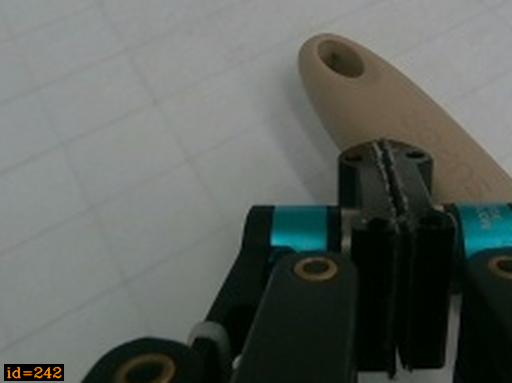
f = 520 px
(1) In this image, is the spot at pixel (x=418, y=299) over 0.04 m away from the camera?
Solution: yes
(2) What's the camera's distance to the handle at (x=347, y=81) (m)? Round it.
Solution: 0.11 m
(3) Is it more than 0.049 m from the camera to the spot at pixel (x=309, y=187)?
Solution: yes
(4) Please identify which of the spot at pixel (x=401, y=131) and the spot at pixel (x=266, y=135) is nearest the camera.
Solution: the spot at pixel (x=401, y=131)
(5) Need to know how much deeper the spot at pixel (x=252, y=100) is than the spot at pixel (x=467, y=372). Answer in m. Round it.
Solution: 0.06 m
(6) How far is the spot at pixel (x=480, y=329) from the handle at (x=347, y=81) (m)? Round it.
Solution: 0.06 m
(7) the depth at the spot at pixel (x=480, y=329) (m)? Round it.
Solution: 0.06 m
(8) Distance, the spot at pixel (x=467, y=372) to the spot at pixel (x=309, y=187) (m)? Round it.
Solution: 0.06 m
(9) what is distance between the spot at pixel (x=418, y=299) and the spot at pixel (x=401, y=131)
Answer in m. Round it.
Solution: 0.04 m
